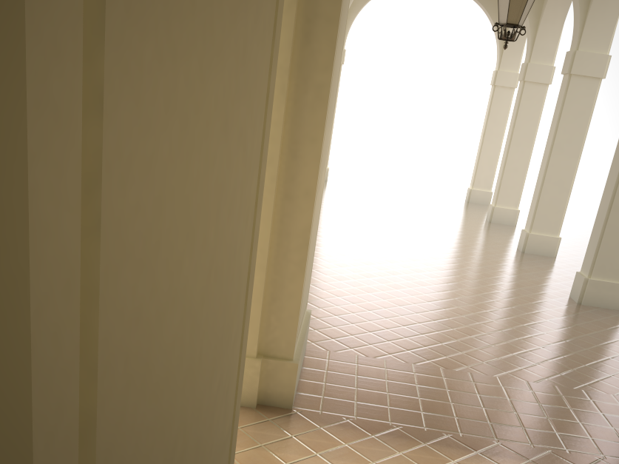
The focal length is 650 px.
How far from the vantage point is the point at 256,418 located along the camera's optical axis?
5.07 m

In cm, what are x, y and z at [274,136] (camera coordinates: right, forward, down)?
(-26, 488, -68)

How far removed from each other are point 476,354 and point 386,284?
2697 mm

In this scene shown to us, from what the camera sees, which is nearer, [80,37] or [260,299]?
[80,37]

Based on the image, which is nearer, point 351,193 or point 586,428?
point 586,428

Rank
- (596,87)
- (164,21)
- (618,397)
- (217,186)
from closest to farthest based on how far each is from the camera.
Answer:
(164,21)
(217,186)
(618,397)
(596,87)

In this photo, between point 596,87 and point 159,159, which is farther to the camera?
point 596,87

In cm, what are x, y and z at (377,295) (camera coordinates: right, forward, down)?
(96, 915, 90)

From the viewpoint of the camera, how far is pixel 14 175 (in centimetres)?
50

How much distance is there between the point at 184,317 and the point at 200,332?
0.54 feet

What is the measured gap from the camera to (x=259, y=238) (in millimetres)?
5020

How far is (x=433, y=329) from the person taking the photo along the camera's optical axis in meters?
7.97

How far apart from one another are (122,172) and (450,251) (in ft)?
41.5

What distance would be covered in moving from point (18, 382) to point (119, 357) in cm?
23

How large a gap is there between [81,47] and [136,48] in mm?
142

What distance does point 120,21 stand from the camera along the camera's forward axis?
26.2 inches

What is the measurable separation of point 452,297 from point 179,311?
29.2 ft

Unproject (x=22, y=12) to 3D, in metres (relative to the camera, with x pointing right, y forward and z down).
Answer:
(-0.20, 0.48, -0.15)

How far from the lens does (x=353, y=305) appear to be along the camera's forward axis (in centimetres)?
853

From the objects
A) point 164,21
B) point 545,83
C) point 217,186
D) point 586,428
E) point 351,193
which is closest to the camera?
point 164,21

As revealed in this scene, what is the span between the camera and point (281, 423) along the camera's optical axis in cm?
504

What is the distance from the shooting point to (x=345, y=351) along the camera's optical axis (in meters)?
6.83

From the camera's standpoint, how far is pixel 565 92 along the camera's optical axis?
13443mm
